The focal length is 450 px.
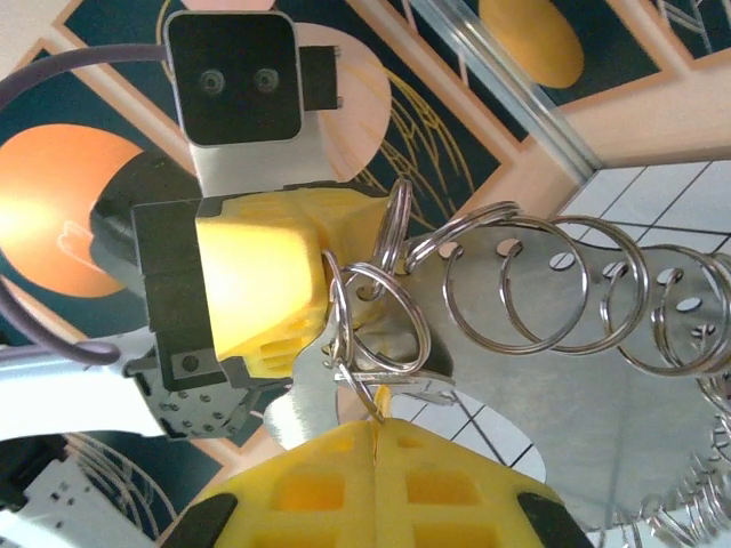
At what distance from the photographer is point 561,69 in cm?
61.4

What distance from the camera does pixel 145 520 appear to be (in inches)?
30.85

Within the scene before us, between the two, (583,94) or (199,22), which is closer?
(199,22)

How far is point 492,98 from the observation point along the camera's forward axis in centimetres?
72.0

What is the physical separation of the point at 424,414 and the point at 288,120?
0.523 m

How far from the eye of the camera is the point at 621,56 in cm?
51.5

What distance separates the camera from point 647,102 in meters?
0.543

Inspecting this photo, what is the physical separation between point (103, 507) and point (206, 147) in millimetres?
414

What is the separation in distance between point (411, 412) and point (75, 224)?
0.577 meters

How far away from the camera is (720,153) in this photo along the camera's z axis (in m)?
0.518

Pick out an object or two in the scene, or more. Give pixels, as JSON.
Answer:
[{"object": "keyring", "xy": [552, 344]}, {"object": "key", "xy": [291, 421]}, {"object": "split ring", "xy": [503, 208]}]

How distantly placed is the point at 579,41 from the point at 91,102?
0.670m

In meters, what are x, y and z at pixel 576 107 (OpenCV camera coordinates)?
(0.312, -0.252, 0.661)

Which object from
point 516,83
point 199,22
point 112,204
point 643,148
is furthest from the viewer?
point 516,83

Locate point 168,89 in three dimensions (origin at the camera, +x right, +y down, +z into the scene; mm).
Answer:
(-291, -280, 663)

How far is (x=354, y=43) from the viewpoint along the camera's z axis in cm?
68.2

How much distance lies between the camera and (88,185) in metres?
0.673

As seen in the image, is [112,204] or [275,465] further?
[112,204]
